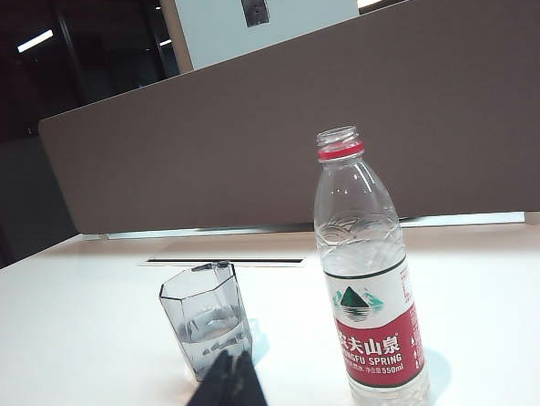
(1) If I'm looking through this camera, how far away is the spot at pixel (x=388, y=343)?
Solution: approximately 295 mm
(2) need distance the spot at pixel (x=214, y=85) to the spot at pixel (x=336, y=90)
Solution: approximately 239 mm
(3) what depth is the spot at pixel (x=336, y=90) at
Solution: approximately 659 mm
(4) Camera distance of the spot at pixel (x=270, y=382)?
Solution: approximately 399 mm
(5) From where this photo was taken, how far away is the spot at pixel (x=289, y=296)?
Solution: approximately 564 mm
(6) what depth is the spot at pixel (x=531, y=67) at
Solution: approximately 523 mm
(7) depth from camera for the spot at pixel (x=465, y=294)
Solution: approximately 465 mm
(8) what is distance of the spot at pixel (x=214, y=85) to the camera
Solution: approximately 770 mm
